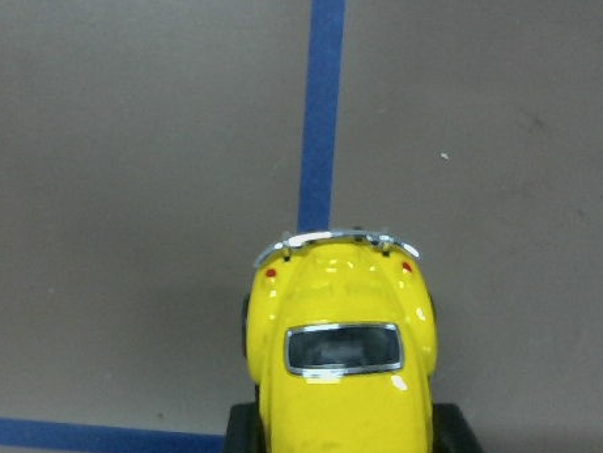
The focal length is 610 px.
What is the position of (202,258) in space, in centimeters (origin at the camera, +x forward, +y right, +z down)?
(19.8, -3.2, 1.0)

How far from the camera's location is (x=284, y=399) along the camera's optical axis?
13.0 centimetres

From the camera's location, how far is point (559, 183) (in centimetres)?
19.2

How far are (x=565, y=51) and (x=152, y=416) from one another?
0.178 m

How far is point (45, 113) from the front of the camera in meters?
0.192

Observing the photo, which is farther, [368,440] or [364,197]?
[364,197]

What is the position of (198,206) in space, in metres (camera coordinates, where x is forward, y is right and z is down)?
(0.196, -0.033, -0.007)

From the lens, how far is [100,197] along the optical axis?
0.196 m

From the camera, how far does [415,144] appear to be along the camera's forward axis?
0.191m

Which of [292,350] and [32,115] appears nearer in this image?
[292,350]

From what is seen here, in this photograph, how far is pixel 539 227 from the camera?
194mm

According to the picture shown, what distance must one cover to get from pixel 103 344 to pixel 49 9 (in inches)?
4.27

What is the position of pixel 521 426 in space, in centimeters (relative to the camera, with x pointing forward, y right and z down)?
(20.5, 7.4, 6.7)

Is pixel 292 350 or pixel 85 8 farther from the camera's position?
pixel 85 8

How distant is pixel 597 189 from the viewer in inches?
7.56

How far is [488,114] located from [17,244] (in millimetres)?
157

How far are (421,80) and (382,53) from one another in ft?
0.049

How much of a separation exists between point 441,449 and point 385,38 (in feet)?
0.392

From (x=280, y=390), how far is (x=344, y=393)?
0.045 ft

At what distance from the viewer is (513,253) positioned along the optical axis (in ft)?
0.643

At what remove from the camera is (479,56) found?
0.612ft
